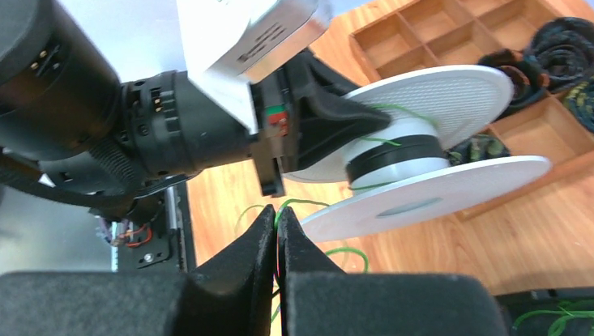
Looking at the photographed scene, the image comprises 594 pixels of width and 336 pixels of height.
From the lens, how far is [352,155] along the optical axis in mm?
276

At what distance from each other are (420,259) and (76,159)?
1.374 feet

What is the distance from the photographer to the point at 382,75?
561 mm

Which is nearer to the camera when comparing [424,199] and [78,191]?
[78,191]

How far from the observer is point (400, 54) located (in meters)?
0.540

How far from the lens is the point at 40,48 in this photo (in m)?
0.106

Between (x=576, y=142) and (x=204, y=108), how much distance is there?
1.577 ft

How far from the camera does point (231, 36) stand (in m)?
0.105

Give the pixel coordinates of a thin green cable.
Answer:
[297,201]

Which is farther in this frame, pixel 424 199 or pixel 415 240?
pixel 415 240

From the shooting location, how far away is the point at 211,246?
558 mm

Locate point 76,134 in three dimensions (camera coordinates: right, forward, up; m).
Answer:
(-0.089, 0.139, 0.013)

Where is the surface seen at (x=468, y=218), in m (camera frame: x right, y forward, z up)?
(0.224, 0.454, -0.065)

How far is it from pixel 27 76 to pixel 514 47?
0.621 meters

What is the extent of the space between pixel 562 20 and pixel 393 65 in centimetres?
22.2

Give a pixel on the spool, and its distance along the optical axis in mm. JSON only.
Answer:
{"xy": [431, 150], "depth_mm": 259}

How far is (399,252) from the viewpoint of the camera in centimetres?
47.2

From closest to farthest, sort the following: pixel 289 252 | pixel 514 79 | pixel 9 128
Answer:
pixel 289 252, pixel 9 128, pixel 514 79

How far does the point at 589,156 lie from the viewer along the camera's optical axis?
410mm
